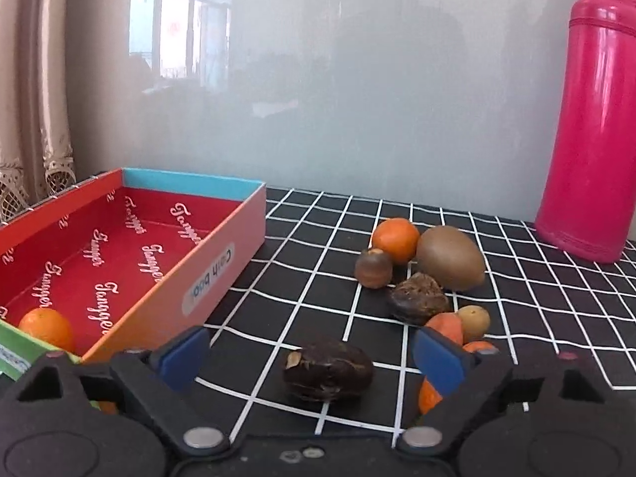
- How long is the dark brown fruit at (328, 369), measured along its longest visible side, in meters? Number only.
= 0.045
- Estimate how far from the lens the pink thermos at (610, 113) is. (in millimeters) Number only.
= 295
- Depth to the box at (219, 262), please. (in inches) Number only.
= 9.6
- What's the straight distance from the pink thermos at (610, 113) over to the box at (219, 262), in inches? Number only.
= 16.8
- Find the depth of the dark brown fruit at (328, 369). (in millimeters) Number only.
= 168
